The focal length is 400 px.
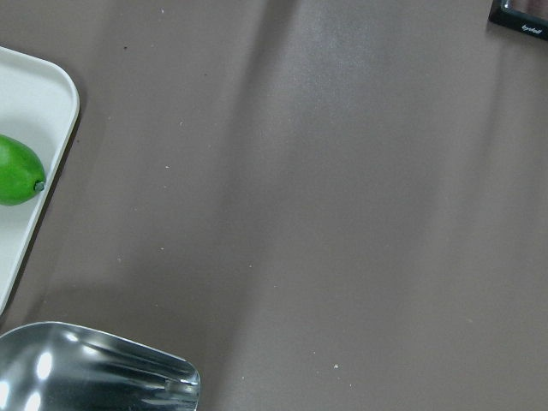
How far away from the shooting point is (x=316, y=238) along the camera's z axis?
12.36 inches

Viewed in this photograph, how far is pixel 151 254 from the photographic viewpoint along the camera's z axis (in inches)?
12.22

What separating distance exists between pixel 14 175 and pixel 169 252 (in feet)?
0.389

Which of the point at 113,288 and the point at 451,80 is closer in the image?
the point at 113,288

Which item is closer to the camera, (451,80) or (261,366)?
(261,366)

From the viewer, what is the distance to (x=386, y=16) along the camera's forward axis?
1.090 ft

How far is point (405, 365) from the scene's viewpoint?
1.002 ft

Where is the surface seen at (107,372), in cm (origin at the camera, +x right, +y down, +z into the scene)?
(-12.0, 12.0, 28.3)

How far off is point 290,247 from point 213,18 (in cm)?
20.0

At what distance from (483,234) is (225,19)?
0.274 metres

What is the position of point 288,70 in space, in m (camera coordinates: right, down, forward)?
(0.011, -0.110, 0.326)

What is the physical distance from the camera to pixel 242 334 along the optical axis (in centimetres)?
30.6

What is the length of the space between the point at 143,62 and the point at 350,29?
6.84 inches

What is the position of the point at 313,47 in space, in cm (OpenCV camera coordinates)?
(3.2, -13.0, 32.9)

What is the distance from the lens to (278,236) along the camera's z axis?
313mm

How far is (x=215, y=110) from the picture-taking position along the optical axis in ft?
1.057

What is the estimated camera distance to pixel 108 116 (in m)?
0.320

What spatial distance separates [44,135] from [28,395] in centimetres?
19.3

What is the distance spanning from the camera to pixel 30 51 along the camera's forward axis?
32.4cm

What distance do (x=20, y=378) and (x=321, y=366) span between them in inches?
8.47
